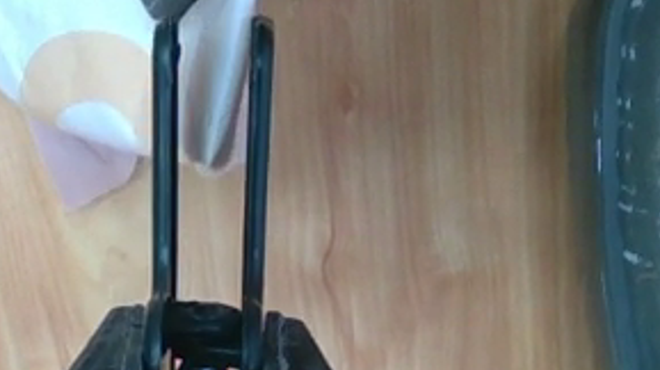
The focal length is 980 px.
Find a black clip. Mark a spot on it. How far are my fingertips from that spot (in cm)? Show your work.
Where the fingertips would meet: at (163, 330), depth ≈ 14.9 cm
Black clip: at (202, 336), depth ≈ 12.9 cm
Ahead = object depth − fingertip depth = 12.9 − 14.9 = -2.0 cm
Right of the fingertips ≈ 0.6 cm
Down from the fingertips ≈ -0.2 cm
Straight-line distance = √(ahead² + right² + down²) = √((-2.0)² + 0.6² + (-0.2)²) = 2.1 cm
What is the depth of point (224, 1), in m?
0.136
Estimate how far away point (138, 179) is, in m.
0.335
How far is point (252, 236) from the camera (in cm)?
14.0
